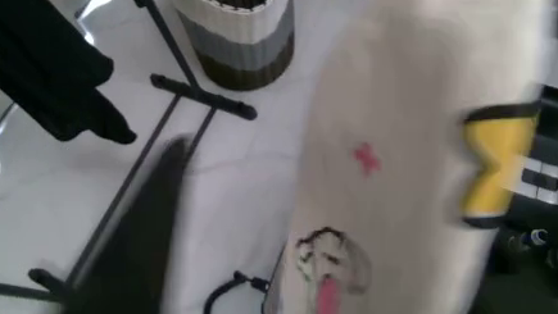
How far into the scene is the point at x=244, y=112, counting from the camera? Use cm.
Roughly 132.6 centimeters
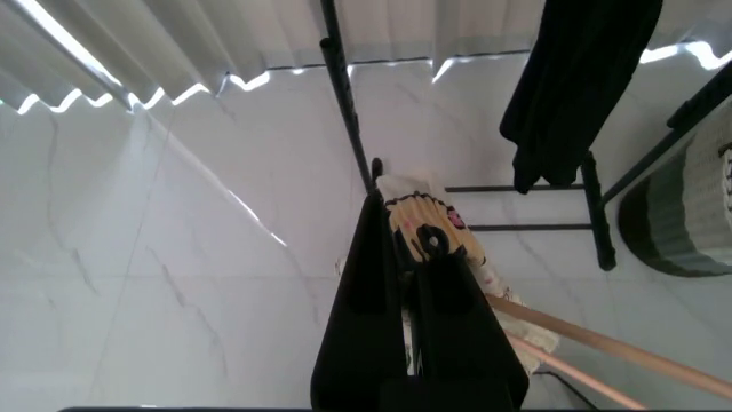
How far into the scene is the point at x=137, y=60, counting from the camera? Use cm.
Roughly 139.3 centimeters
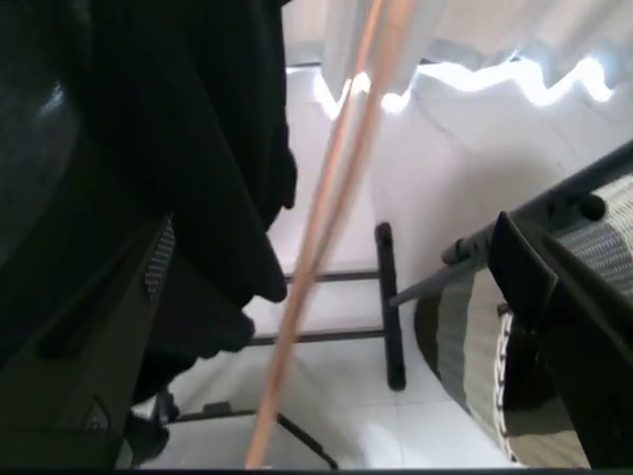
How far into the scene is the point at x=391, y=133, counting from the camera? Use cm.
Roughly 121.3 centimeters
